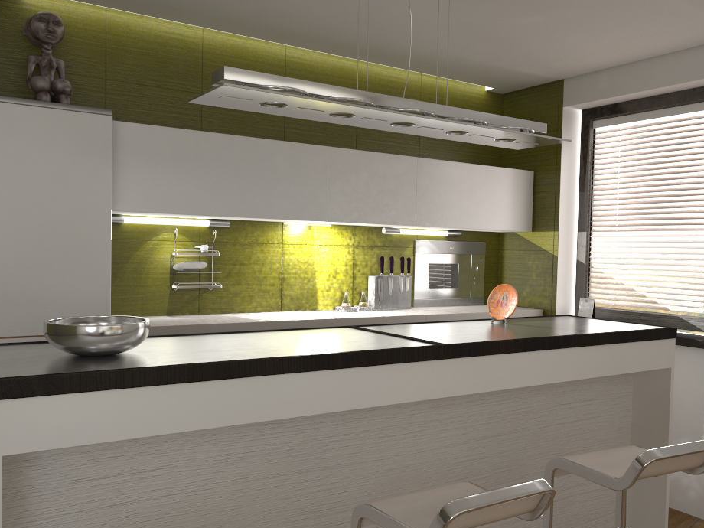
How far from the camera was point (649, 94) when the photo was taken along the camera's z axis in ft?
13.9

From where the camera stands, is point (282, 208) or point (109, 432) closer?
point (109, 432)

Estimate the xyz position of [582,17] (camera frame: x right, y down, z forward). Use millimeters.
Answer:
(1162, -1238, 3431)

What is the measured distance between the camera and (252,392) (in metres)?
2.06

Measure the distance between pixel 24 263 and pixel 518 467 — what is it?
2.34m

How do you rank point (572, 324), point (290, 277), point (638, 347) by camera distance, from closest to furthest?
point (638, 347) → point (572, 324) → point (290, 277)

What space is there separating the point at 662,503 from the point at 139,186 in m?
2.99

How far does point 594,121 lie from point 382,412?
9.81ft

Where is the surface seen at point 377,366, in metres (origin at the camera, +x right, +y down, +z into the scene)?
(0.09, 0.35, 2.31)

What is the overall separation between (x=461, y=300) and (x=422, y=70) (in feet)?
5.35

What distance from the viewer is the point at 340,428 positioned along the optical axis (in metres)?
2.48

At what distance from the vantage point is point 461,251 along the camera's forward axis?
16.1 feet

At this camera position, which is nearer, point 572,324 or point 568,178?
point 572,324

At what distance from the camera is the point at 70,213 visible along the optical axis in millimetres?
3032

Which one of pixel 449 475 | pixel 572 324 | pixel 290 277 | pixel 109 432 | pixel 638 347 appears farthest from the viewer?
pixel 290 277

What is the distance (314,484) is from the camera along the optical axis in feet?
7.97

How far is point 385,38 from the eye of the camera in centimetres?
384

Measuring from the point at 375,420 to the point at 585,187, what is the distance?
2825 mm

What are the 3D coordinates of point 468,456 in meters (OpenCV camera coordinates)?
(0.49, 0.81, 2.84)

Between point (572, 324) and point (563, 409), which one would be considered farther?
point (572, 324)

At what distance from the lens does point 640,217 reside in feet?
14.3

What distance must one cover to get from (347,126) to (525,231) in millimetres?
1481

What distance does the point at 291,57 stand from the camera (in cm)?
413
